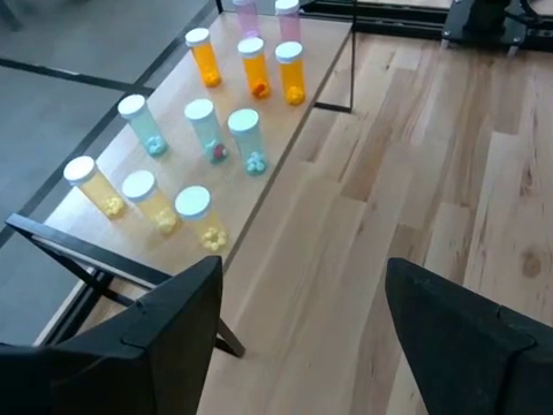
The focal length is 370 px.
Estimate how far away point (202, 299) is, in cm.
8.2
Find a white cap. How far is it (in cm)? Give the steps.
Pixel: (195, 196)
Edges: (174, 202), (210, 202)
Size in pixels = 210 - 174 = 36 px
Physical size ≈ 2.8 cm
Depth = focal length · physical size / size in pixels = 370 · 2.8 / 36 = 28.8 cm
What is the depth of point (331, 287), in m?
0.441
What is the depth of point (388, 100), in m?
0.598
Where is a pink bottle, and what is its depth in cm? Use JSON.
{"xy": [250, 22], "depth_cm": 46.9}
